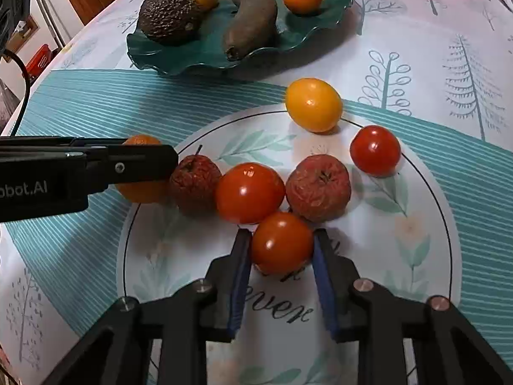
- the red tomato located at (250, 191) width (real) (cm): 3.3
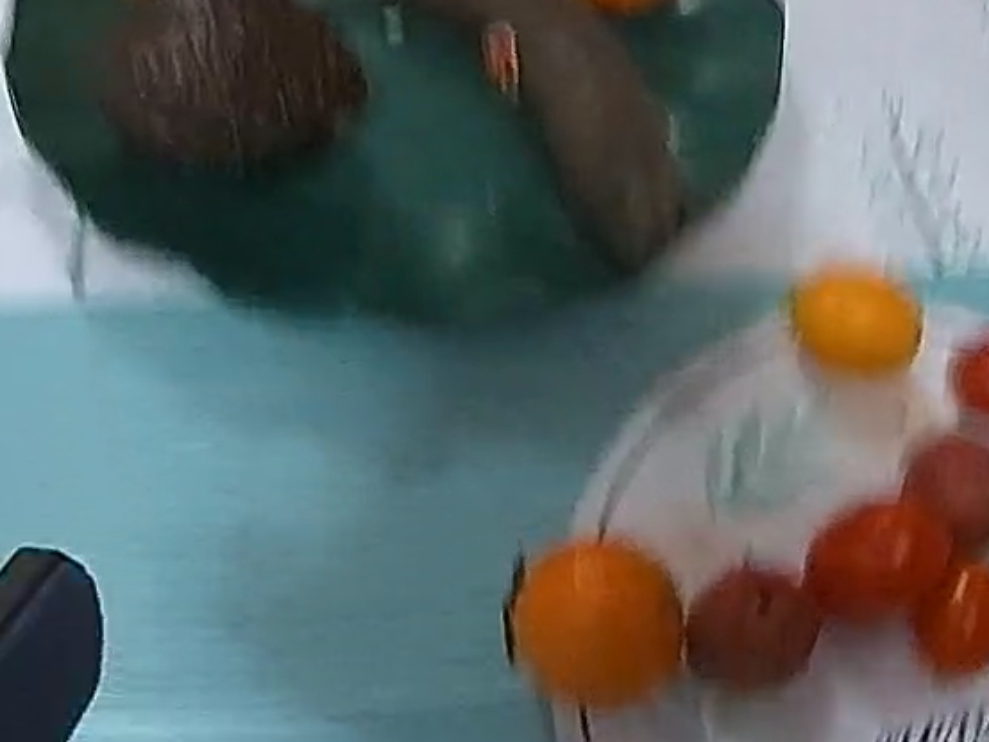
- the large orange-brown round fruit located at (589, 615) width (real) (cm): 3.7
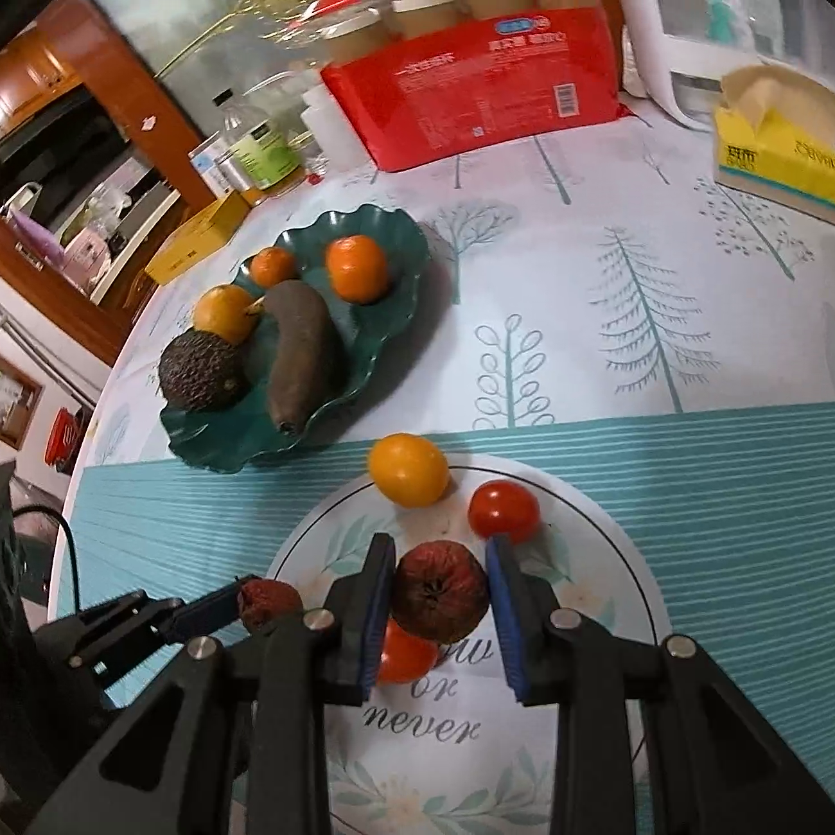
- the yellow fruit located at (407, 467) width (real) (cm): 3.6
